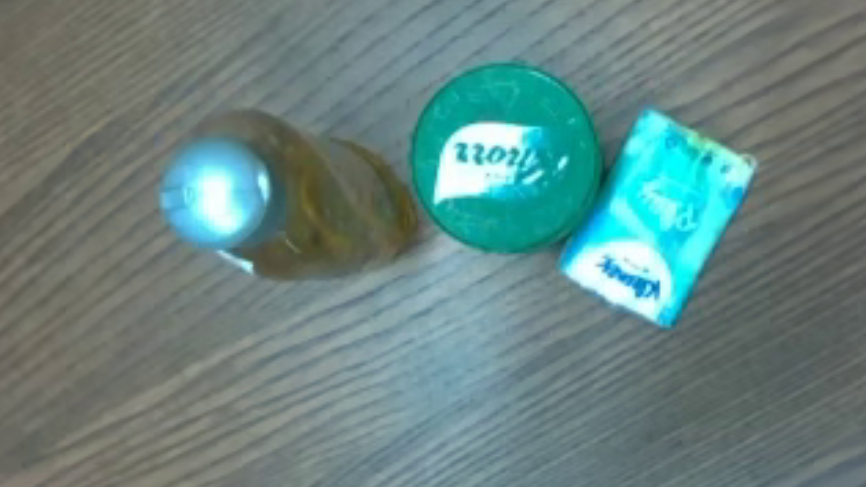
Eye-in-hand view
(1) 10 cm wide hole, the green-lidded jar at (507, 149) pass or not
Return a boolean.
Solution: True
